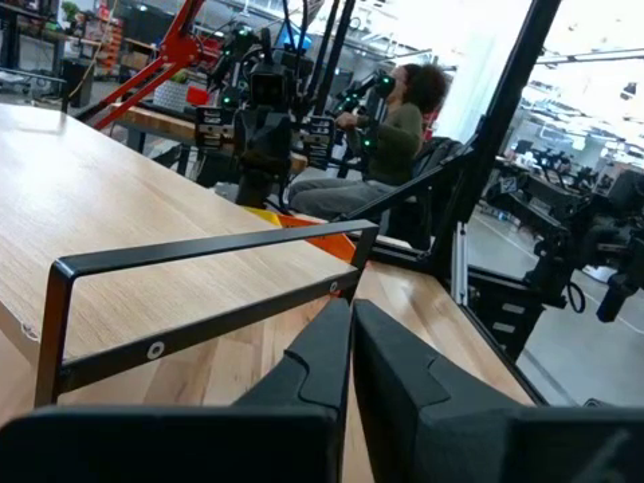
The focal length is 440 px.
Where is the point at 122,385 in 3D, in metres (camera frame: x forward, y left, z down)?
(0.338, 0.157, 0.114)

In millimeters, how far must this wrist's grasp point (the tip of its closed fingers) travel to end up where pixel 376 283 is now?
597

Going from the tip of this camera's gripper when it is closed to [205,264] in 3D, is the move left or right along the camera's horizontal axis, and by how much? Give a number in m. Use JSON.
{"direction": "left", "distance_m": 0.071}

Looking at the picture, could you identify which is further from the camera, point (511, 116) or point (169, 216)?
point (511, 116)

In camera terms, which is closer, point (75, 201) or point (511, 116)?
point (75, 201)

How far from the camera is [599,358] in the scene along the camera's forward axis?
3108 mm

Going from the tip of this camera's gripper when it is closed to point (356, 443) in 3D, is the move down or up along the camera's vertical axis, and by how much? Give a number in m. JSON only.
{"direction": "down", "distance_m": 0.147}

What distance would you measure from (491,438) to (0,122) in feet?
1.55

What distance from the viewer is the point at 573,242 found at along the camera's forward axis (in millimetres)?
815

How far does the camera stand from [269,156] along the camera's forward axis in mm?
616

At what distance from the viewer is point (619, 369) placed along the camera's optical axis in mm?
3031

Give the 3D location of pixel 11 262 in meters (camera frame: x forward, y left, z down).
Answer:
(0.189, 0.138, 0.009)

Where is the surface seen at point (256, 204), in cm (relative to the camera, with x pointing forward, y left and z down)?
(76.5, 11.5, -6.5)

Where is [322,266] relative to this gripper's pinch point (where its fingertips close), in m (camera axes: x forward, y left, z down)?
(0.181, 0.008, -0.004)

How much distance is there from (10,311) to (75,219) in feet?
0.33

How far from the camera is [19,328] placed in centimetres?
15.4

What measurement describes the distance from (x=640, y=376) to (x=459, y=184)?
3.19 metres

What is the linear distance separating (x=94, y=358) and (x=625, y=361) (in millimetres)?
3947

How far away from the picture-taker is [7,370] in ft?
1.03

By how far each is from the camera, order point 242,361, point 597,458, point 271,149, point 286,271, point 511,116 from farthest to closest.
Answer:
point 511,116 > point 271,149 > point 242,361 > point 286,271 > point 597,458

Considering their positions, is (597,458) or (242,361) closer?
(597,458)

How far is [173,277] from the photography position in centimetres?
21.2

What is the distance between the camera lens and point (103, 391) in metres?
0.33

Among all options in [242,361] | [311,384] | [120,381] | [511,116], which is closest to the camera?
[311,384]

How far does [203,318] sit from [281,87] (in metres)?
0.49

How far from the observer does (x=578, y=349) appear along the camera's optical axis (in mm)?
3162

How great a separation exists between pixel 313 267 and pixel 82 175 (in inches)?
7.57
